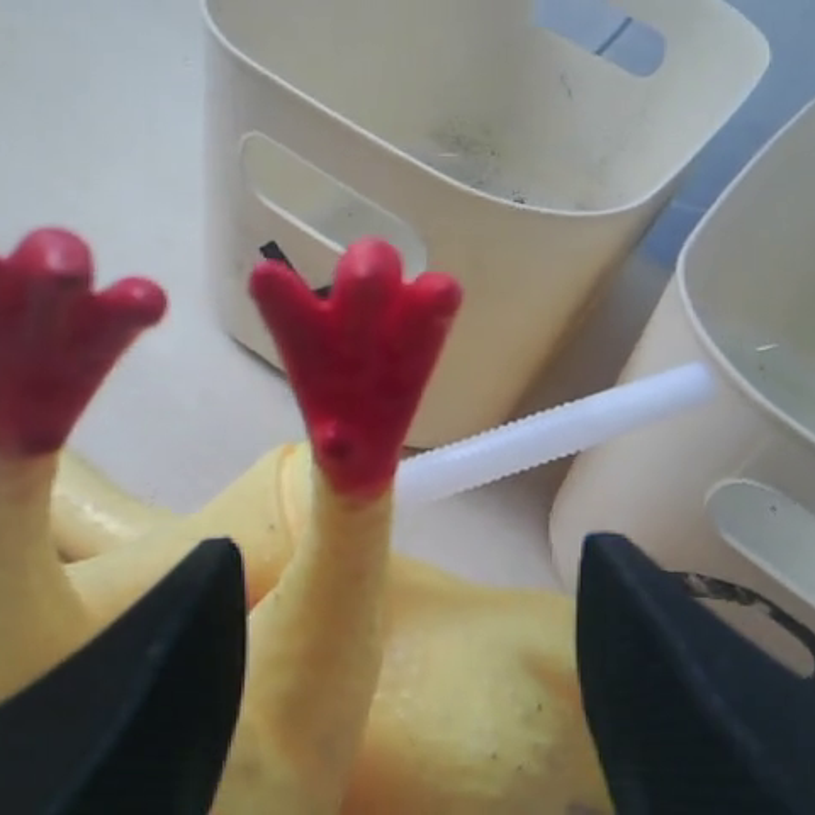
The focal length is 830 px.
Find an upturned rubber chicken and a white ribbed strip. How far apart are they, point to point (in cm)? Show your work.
Upturned rubber chicken: pixel (459, 696), depth ≈ 20.9 cm
White ribbed strip: pixel (554, 435), depth ≈ 20.9 cm
Difference in the image plane ≈ 6.9 cm
Depth difference = 20.9 - 20.9 = 0.0 cm
Distance = sqrt(difference in the image plane^2 + depth difference^2) = sqrt(6.9^2 + 0.0^2) = 6.9 cm
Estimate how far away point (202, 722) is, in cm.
9.7
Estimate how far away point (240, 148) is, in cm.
30.6
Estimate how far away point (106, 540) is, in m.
0.259
